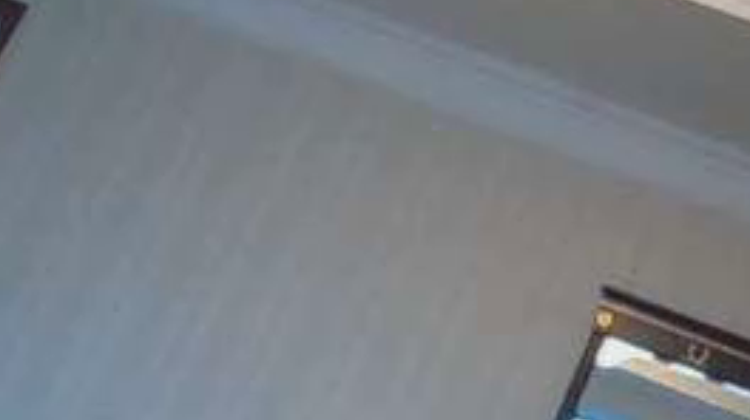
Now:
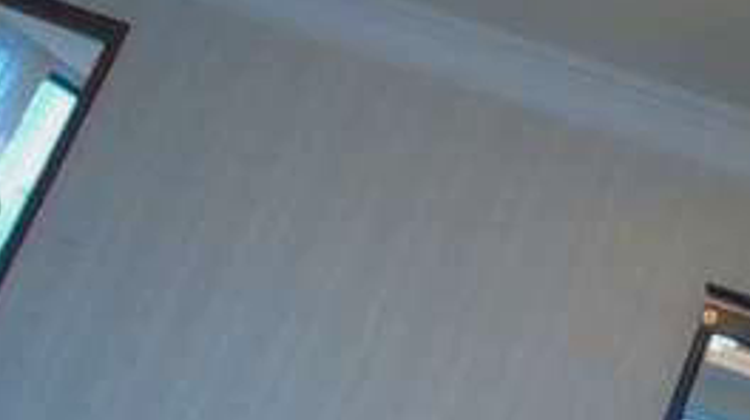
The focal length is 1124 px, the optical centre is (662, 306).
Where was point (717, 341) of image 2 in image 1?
[610, 344]
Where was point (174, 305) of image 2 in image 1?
[61, 291]
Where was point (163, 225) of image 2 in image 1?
[52, 210]
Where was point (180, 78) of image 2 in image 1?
[77, 61]
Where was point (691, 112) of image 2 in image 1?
[594, 116]
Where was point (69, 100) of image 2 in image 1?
out of view
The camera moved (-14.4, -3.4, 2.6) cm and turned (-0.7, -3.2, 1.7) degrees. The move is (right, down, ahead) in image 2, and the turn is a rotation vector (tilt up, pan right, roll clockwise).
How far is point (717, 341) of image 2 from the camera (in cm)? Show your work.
Same point in image 1: (610, 344)
Lens distortion: small
Corrected for the turn = (610, 344) rotated by (0.7, 3.2, -1.7) degrees = (674, 331)
Disparity in x = 674 - 717 = -43 px
Pixels from centre = 674 - 662 = 12 px
Depth = (focal length × move right - pixels from centre × move ahead) / disparity = (1124 × (-14.4) - 12 × 2.6) / (-43) = (-16185.6 - 31.2) / (-43) = -16216.8 / (-43) = 377.1 cm
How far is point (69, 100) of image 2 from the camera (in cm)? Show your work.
Same point in image 1: out of view, so can't triangulate
Depth by eye ≈ 419.1 cm
